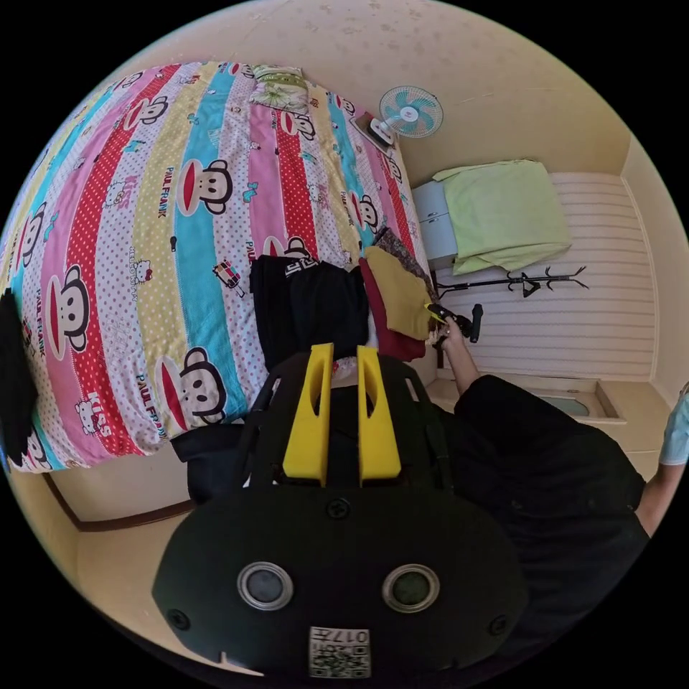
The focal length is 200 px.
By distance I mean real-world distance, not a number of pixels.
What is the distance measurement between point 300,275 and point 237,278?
0.547 feet

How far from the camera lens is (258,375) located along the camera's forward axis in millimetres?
483

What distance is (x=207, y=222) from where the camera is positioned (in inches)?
14.96

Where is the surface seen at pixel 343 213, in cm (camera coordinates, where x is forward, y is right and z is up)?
(67.5, -2.0, 52.9)

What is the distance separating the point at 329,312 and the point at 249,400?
0.316 m

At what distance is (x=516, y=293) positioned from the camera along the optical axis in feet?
5.271

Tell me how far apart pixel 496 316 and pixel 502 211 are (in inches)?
43.02

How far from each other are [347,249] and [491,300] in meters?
1.943

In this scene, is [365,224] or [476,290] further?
[476,290]

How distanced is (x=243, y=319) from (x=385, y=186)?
0.992 meters

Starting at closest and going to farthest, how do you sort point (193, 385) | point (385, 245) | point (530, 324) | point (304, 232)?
1. point (193, 385)
2. point (304, 232)
3. point (385, 245)
4. point (530, 324)

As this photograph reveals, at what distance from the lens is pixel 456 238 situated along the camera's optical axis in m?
1.577

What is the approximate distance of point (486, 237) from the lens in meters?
1.410

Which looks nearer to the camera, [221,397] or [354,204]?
[221,397]

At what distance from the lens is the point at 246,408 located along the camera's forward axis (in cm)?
45.4

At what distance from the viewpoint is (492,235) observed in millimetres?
1373

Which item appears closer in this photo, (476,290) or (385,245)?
(385,245)

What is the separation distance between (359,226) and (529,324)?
6.673 feet

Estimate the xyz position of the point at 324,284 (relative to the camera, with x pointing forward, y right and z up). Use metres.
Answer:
(0.547, -0.069, 0.186)

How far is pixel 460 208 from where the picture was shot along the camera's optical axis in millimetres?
1456

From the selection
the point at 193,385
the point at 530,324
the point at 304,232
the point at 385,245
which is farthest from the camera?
the point at 530,324

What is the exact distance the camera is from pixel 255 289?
0.448m

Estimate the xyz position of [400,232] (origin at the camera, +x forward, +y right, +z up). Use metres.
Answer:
(0.909, 0.263, 0.604)
